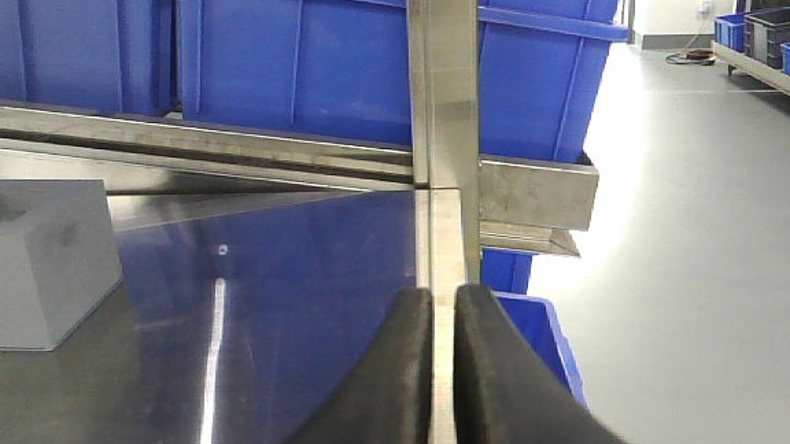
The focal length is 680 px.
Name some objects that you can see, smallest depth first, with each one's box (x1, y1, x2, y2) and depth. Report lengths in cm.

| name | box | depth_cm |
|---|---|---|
| gray box | [0, 181, 122, 351] | 43.3 |
| blue plastic bin | [498, 295, 586, 406] | 128.2 |

